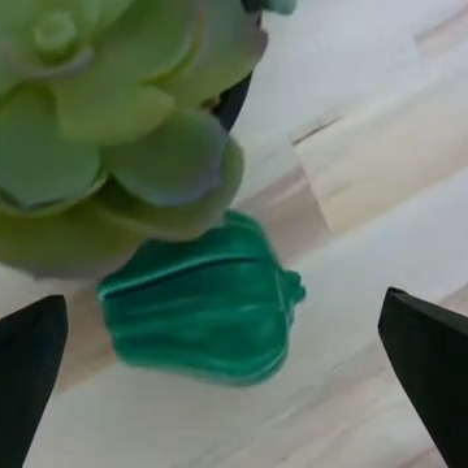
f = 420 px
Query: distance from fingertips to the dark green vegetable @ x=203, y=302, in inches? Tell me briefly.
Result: Distance from the claw tips to the dark green vegetable @ x=203, y=302 is estimated at 0.2 in.
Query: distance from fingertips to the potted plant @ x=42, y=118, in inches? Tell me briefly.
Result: Distance from the claw tips to the potted plant @ x=42, y=118 is estimated at 2.7 in.
